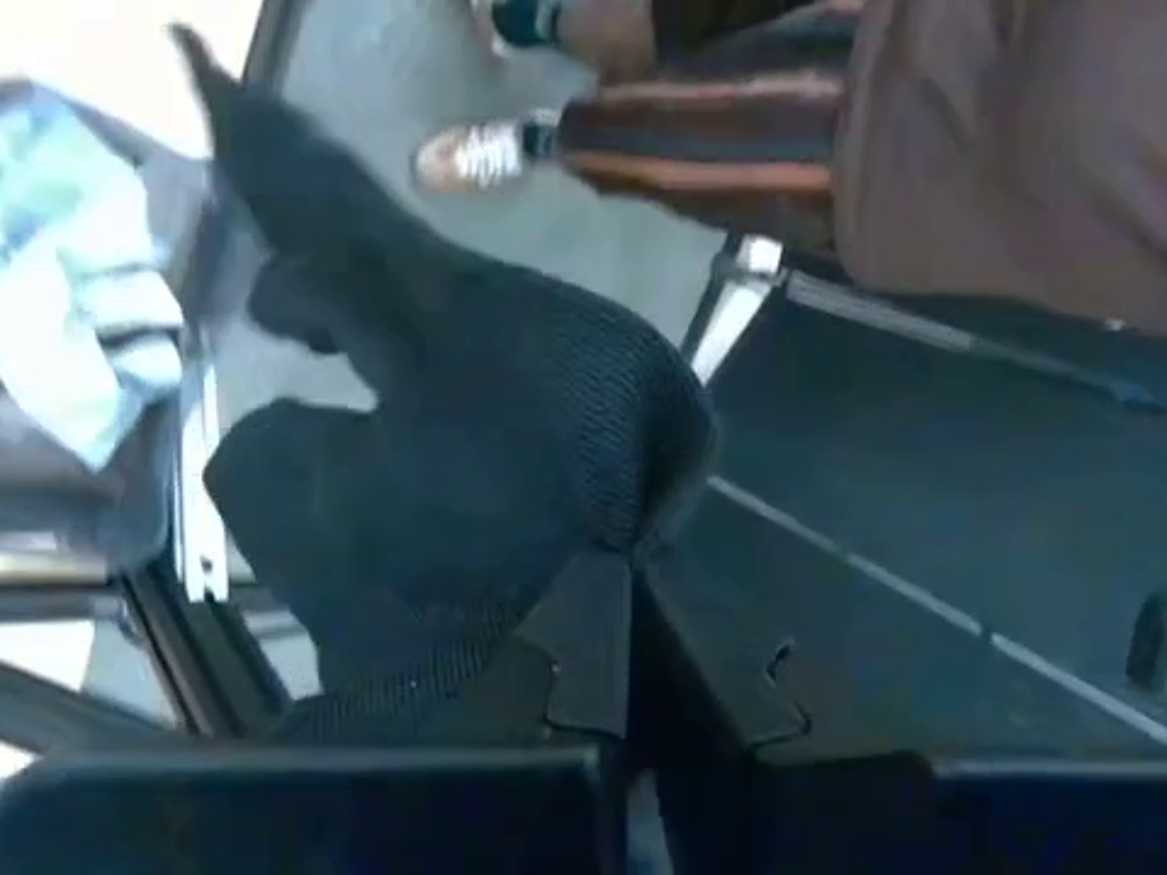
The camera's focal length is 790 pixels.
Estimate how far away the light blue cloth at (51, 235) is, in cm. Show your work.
Actual span ≈ 15.7 cm
Opposite edges: (5, 111), (126, 434)
Span in the image = √((126 - 5)² + (434 - 111)²) = 345 px
Depth = focal length · actual span / span in the image = 790 · 15.7 / 345 = 36.0 cm
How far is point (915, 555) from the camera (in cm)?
170.0
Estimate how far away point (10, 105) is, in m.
0.348
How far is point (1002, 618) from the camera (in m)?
1.567
